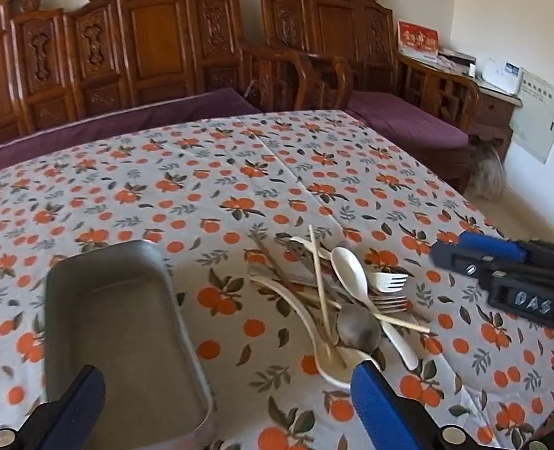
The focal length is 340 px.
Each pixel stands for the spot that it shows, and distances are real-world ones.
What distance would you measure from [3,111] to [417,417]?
5.006ft

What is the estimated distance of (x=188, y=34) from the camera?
3.888 feet

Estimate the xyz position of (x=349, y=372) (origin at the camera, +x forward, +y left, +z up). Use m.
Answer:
(0.272, -0.067, -0.126)

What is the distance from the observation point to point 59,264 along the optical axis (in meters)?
0.289

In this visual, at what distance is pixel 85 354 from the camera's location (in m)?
0.267

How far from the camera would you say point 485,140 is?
5.043 ft

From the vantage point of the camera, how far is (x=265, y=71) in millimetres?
1095

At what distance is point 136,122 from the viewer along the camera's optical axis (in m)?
1.050

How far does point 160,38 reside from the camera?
1.152m

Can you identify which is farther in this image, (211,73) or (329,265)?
(211,73)

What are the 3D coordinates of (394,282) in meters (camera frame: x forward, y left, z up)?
(0.360, -0.133, -0.060)

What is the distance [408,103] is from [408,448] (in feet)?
5.322

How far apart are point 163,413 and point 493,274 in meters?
0.262

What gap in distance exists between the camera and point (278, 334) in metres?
0.313

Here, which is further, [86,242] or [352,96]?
[352,96]

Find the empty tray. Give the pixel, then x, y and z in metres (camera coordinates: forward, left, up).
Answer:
(119, 341), at (0.284, 0.150, -0.109)

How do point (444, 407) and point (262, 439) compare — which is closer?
point (262, 439)

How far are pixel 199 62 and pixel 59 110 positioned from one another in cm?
59.5
